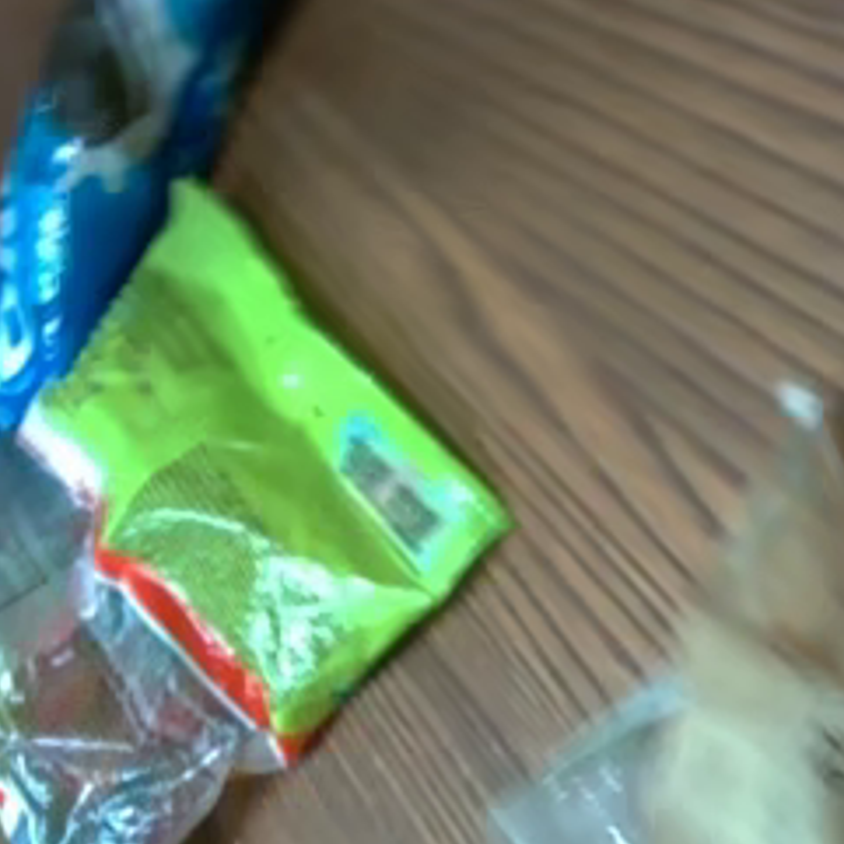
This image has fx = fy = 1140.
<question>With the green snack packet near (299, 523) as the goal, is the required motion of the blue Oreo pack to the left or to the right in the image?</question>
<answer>right</answer>
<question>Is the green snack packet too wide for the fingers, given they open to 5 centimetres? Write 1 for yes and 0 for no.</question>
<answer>1</answer>
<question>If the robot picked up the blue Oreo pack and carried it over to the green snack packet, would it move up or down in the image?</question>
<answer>down</answer>
